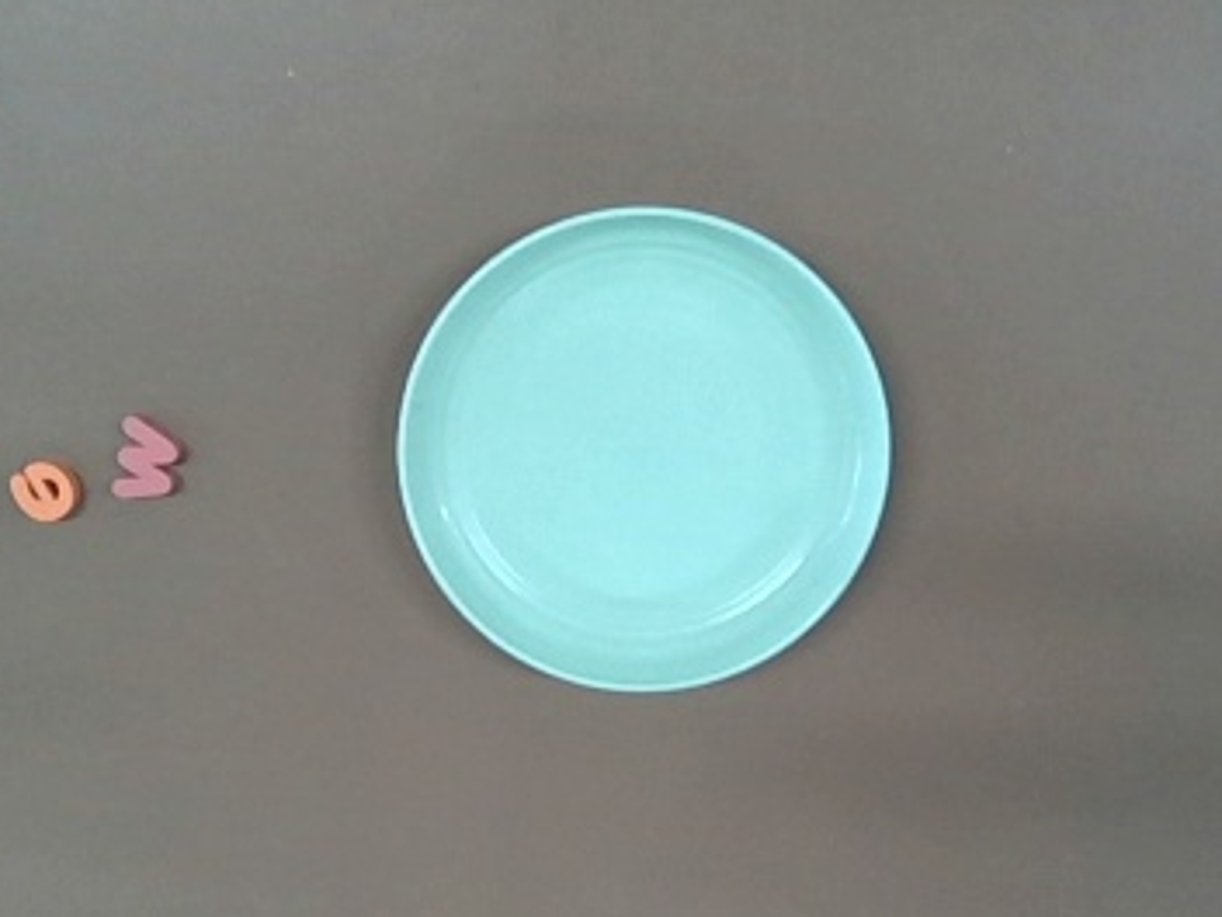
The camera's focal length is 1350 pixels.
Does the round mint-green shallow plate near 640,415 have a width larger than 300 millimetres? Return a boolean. False
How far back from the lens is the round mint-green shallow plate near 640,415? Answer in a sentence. The range from the camera to the round mint-green shallow plate near 640,415 is 560 millimetres.
